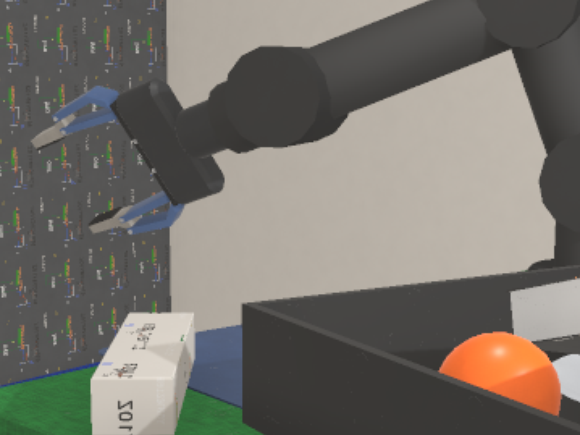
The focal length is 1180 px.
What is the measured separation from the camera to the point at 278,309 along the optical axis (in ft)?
2.37

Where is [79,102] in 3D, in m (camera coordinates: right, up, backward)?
(-0.203, 0.111, -1.168)

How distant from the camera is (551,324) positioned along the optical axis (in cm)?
66.6

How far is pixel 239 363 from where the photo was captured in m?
0.86

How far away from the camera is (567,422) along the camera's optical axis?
0.48m

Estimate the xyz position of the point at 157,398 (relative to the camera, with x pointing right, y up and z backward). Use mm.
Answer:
(-77, -106, -692)

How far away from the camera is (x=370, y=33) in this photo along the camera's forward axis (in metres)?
1.05

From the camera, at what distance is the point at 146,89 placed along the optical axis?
44.40 inches

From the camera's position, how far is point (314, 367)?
64.5 centimetres

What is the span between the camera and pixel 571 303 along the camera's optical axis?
659 millimetres
